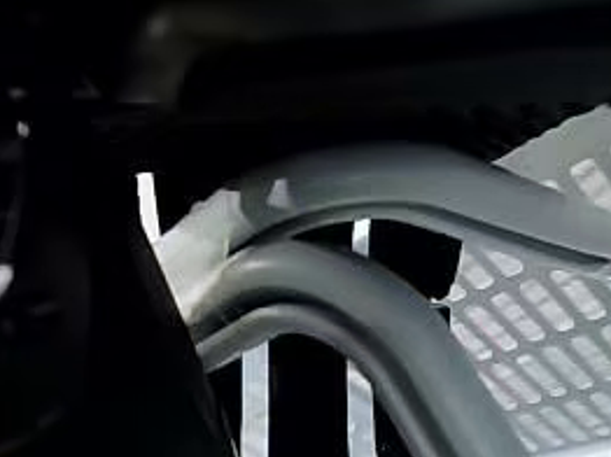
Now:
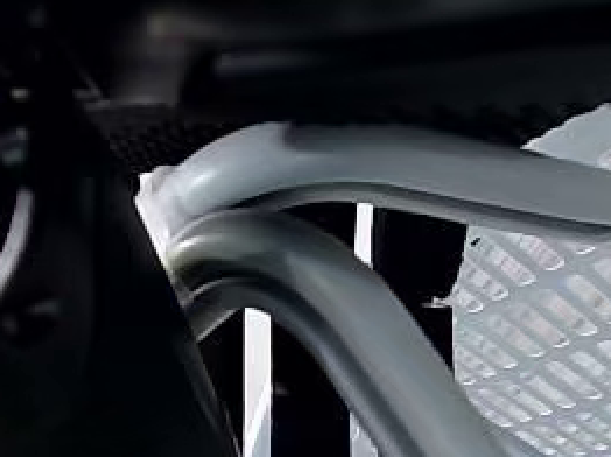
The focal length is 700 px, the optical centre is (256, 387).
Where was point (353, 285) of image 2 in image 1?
moved
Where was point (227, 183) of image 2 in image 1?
moved
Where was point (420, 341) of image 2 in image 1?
moved
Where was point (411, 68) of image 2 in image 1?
on the gripper
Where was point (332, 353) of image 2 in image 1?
moved
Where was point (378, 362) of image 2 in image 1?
moved
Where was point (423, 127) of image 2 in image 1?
on the gripper
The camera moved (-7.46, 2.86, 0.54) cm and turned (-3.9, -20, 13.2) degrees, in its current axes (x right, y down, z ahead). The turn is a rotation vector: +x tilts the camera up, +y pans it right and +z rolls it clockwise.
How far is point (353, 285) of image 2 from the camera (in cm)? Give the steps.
Match in image 1: it moved, so can't triangulate
Estimated depth ~ 7.5 cm
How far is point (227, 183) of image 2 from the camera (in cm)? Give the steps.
Match in image 1: it moved, so can't triangulate
Estimated depth ~ 7.2 cm
